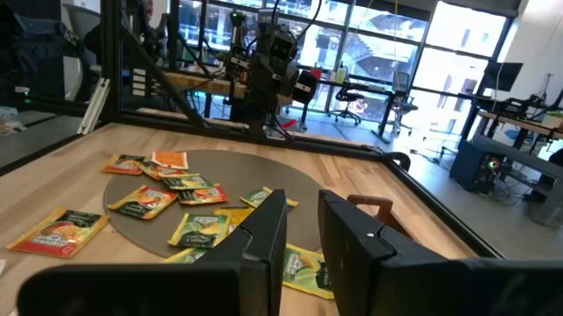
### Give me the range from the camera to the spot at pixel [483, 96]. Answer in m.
In camera coordinates, the spot at pixel [483, 96] has a depth of 3.497 m.

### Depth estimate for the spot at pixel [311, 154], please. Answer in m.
From the viewpoint of this photo, the spot at pixel [311, 154] is 0.762 m away.

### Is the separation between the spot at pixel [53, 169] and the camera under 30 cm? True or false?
False

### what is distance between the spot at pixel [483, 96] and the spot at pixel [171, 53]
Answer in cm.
The segment joining the spot at pixel [483, 96] and the spot at pixel [171, 53] has a length of 362.2 cm.

